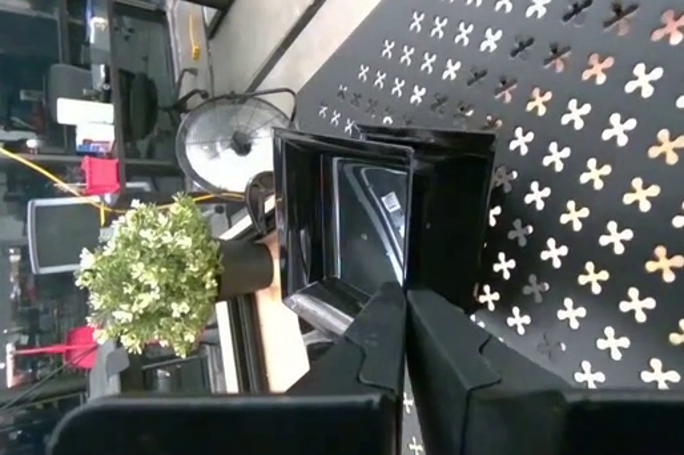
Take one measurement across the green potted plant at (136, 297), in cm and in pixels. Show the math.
Real span: about 17.5 cm
Edge pixels: (95, 333), (210, 235)
Span in pixels = sqrt((210 - 95)^2 + (333 - 235)^2) = 151 px
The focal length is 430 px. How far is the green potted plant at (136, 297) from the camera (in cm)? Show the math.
Depth = focal length * real span / span in pixels = 430 * 17.5 / 151 = 49.8 cm
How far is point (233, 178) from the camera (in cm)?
194.5
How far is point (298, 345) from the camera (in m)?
0.541
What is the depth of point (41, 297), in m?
3.086
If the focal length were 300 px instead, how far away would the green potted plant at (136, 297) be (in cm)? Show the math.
Depth = focal length * real span / span in pixels = 300 * 17.5 / 151 = 34.8 cm
